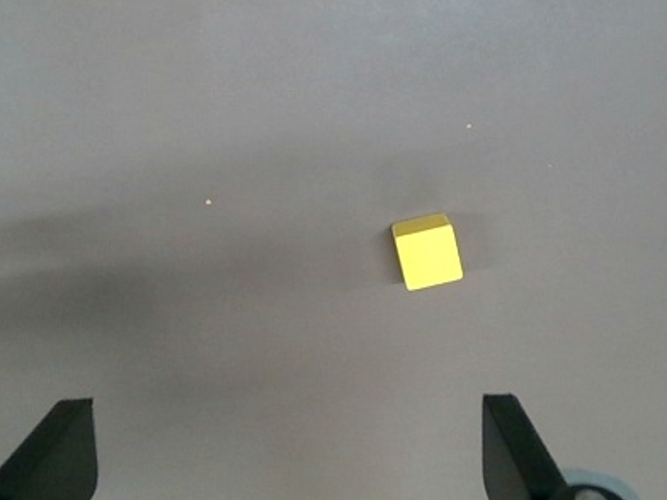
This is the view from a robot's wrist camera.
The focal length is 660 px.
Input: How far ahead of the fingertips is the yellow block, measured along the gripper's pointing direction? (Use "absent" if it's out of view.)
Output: 38.9 cm
